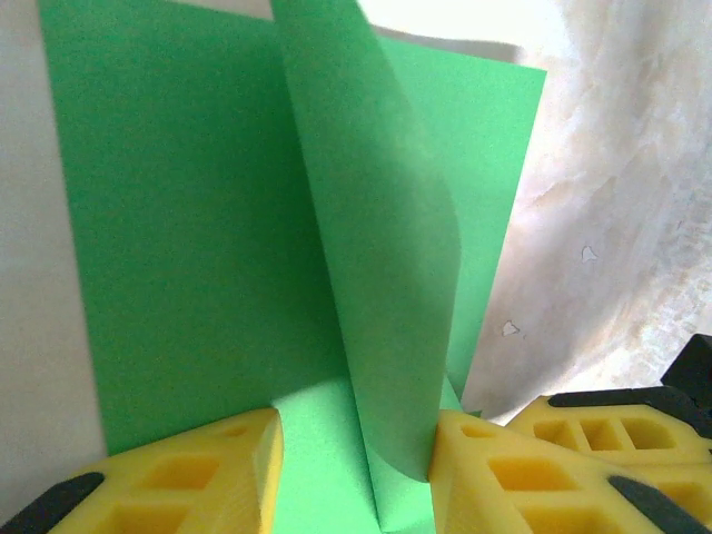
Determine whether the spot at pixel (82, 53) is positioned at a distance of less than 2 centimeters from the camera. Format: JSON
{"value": false}
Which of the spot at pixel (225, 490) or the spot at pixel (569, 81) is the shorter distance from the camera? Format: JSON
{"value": "spot at pixel (225, 490)"}
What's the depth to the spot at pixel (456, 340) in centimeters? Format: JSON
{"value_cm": 12.9}
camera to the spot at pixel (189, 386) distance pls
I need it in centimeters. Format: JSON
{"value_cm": 7.7}
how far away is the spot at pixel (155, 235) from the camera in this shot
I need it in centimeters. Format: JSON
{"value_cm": 6.5}
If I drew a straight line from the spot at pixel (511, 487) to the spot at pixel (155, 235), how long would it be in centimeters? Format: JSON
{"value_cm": 7.1}
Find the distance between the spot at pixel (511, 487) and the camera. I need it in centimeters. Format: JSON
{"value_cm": 7.4}
